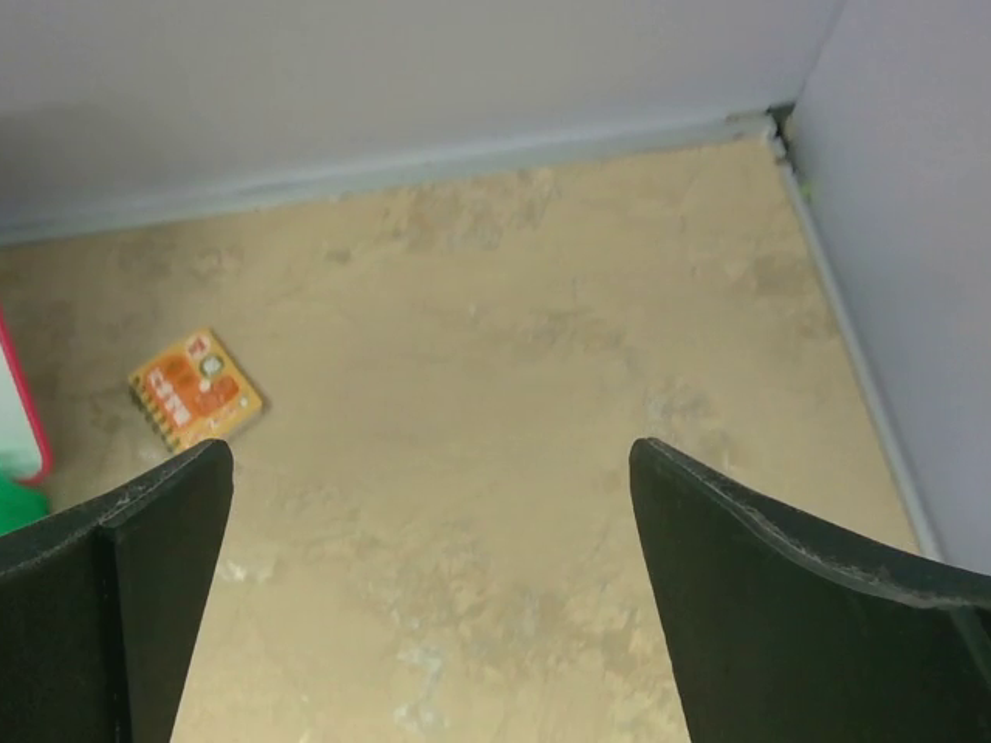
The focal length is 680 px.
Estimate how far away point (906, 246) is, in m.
0.46
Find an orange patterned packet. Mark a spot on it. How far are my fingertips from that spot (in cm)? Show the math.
Where the fingertips would meet: at (429, 451), depth ≈ 15.0 cm
Orange patterned packet: at (198, 398), depth ≈ 56.0 cm
Forward = object depth - fingertip depth = 56.0 - 15.0 = 41.0 cm
Right of the fingertips ≈ -19.7 cm
Down from the fingertips ≈ -0.2 cm
Straight-line distance = sqrt(forward^2 + right^2 + down^2) = sqrt(41.0^2 + (-19.7)^2 + (-0.2)^2) = 45.5 cm
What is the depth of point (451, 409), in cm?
54.2
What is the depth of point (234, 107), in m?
0.58
